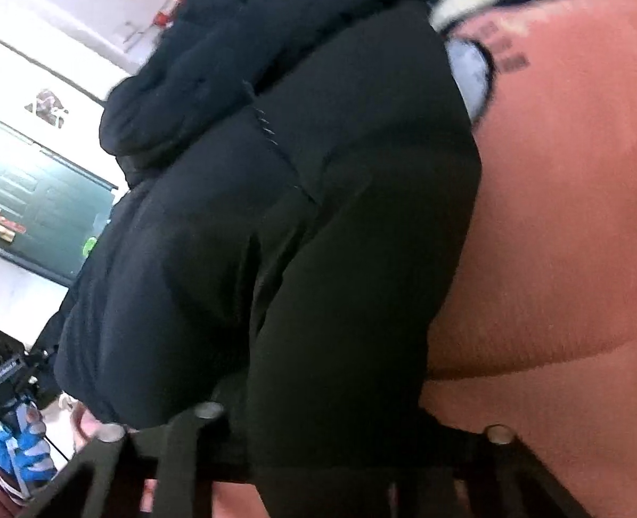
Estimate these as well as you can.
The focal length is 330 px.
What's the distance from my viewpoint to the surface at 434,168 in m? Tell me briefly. Estimated at 0.100 meters.
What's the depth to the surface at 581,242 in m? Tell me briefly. About 0.072 meters.
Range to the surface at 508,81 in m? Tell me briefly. Somewhere near 0.106 meters.
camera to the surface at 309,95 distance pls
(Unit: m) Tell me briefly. 0.160 meters.
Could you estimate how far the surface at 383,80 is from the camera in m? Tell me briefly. The surface at 383,80 sits about 0.132 meters away.
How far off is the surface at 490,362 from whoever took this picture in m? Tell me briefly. About 0.083 meters.
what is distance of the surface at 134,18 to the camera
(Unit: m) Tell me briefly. 1.169 meters.
